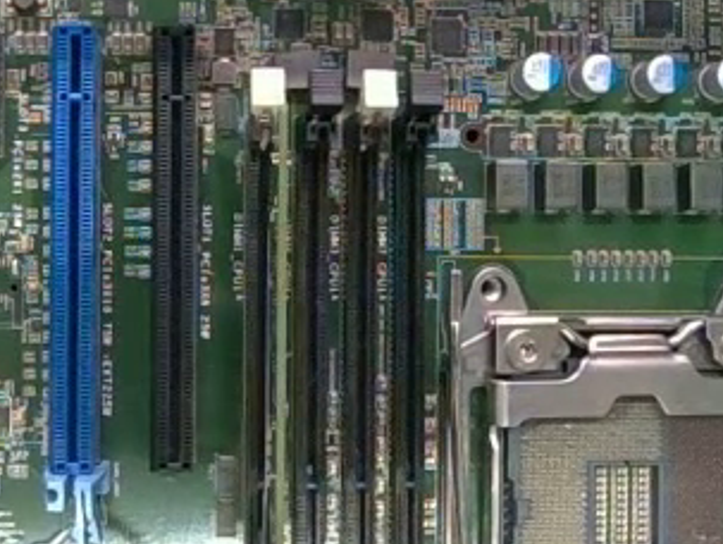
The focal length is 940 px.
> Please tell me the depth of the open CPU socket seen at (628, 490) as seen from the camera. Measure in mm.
The open CPU socket seen at (628, 490) sits about 210 millimeters away.
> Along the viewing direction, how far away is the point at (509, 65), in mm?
It's roughly 206 millimeters from the lens.
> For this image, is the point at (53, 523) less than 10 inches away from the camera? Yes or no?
Yes.
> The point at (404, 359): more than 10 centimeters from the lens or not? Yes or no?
Yes.
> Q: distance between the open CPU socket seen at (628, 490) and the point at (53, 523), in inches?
It comes to 4.8 inches.
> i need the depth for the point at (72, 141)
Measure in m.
Roughly 0.185 meters.
